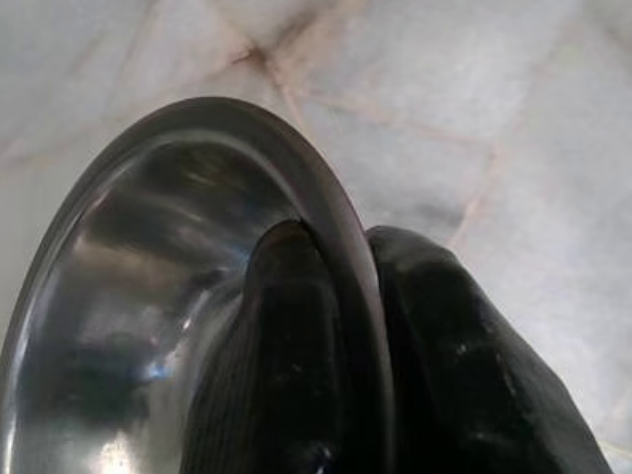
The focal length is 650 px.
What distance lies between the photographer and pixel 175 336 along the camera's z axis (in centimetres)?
16.6

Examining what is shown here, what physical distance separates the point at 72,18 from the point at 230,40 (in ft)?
0.56

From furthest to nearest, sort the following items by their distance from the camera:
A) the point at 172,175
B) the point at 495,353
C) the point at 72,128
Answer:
the point at 72,128, the point at 172,175, the point at 495,353

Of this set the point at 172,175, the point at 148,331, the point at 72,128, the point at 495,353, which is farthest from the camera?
the point at 72,128

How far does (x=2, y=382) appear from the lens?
0.536ft

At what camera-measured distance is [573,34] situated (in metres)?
0.68

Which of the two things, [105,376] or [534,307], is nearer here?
[105,376]

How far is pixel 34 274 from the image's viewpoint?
164 mm

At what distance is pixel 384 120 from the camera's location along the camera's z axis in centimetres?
65.8

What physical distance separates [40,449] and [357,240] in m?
0.12

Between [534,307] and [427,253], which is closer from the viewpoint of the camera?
[427,253]

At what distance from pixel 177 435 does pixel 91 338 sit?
3.4 cm

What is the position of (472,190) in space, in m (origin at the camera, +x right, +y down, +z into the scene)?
(0.157, -0.048, 0.658)

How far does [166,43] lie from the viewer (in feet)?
2.15

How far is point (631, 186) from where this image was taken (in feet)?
2.20

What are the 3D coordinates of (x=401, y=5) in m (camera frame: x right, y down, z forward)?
(0.090, -0.244, 0.670)

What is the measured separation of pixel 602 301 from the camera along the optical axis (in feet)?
2.17

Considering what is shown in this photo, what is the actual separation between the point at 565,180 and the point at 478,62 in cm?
15.0

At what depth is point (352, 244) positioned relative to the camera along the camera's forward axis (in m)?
0.08

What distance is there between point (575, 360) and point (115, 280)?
59.2cm

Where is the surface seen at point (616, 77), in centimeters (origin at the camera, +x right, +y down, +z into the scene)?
(31.3, -16.8, 67.9)

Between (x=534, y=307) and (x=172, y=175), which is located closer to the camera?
(x=172, y=175)

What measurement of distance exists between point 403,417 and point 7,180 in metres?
0.66
